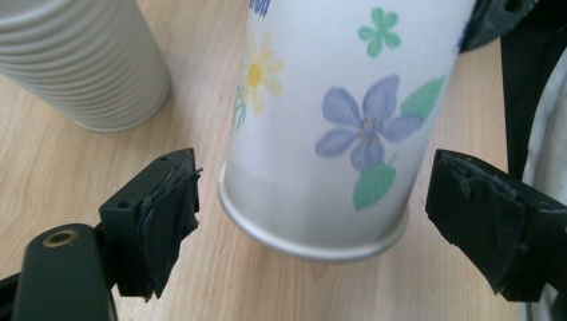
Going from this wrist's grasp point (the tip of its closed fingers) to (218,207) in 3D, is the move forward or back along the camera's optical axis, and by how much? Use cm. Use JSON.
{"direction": "forward", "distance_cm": 6.8}

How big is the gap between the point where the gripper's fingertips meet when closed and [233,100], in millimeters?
108

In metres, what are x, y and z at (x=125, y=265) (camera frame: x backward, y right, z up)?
(-0.067, -0.037, -0.024)

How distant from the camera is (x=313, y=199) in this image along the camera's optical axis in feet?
0.236

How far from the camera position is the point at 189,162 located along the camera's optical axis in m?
0.094

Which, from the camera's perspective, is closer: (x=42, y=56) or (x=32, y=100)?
(x=42, y=56)

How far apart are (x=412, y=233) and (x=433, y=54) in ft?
0.505

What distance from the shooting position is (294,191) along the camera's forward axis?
0.072m

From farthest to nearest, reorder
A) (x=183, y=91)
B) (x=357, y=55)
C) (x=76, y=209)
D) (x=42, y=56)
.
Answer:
(x=183, y=91) → (x=76, y=209) → (x=42, y=56) → (x=357, y=55)

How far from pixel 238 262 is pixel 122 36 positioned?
13.3cm

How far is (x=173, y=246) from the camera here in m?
0.081

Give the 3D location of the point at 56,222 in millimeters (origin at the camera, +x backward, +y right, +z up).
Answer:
(-169, -133, -36)

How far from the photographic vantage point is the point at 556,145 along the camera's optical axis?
0.627 ft

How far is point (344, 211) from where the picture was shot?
74 millimetres

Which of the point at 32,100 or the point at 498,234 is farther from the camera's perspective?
the point at 32,100

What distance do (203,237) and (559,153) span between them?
9.20 inches

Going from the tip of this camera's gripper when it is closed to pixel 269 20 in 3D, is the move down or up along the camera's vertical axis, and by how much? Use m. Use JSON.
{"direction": "up", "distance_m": 0.032}

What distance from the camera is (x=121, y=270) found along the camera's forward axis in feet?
0.221

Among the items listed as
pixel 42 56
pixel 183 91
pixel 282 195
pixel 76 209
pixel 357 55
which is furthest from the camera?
pixel 183 91

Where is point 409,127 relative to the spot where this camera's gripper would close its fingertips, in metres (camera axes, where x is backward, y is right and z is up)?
(0.050, 0.017, 0.009)

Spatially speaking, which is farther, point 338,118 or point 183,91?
point 183,91

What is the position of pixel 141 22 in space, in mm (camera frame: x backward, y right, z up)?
(-150, -74, 72)

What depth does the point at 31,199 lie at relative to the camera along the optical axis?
0.171m

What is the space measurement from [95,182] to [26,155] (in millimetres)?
47

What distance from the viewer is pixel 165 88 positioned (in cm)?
19.3

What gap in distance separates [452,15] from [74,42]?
0.439ft
